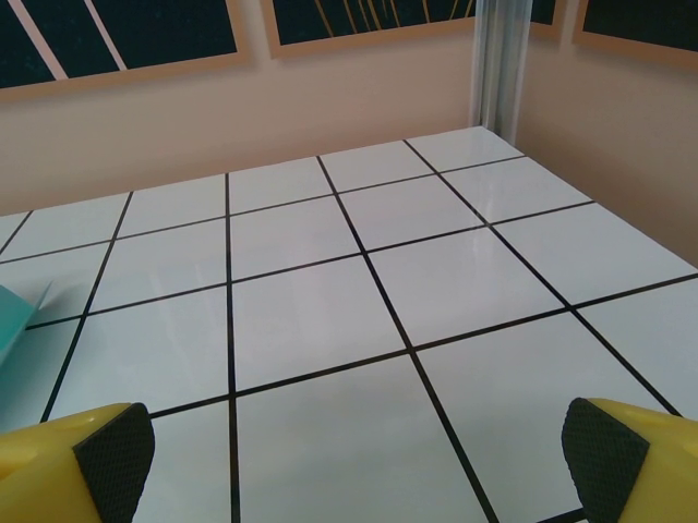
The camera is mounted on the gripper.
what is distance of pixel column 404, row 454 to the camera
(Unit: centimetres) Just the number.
19.4
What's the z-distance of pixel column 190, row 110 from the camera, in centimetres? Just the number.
44.0
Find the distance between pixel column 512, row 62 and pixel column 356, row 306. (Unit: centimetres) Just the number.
34.8
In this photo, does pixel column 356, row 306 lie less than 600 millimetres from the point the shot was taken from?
yes
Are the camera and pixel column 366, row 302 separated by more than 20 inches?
no
